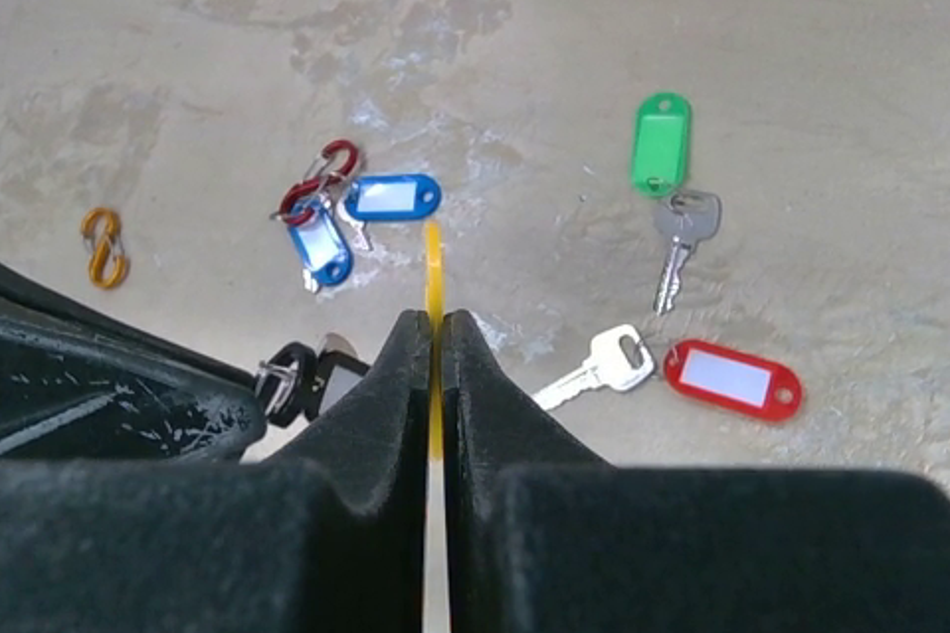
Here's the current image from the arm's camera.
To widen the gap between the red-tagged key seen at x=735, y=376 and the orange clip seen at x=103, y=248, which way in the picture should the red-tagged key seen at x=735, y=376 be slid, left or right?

Right.

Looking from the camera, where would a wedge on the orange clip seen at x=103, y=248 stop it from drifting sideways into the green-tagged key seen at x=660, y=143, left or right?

Right.

